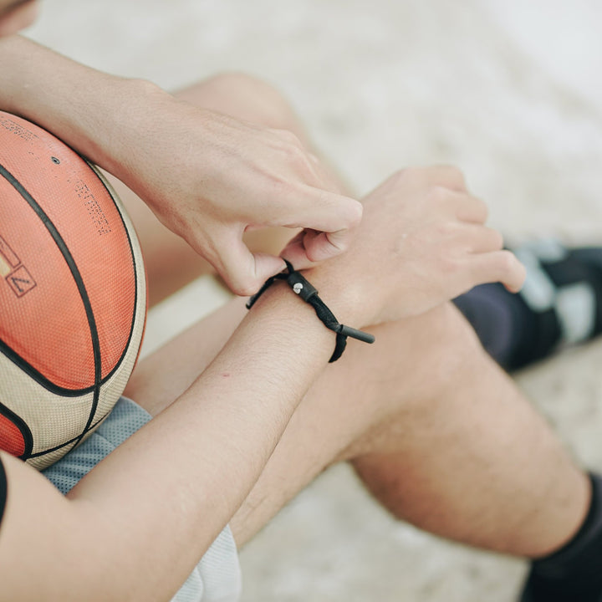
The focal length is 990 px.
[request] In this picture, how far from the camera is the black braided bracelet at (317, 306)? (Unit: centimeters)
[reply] 61.4 centimeters
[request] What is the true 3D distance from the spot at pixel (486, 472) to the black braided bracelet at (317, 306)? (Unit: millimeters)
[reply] 182 millimeters
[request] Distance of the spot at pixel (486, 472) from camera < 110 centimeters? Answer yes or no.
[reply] Yes
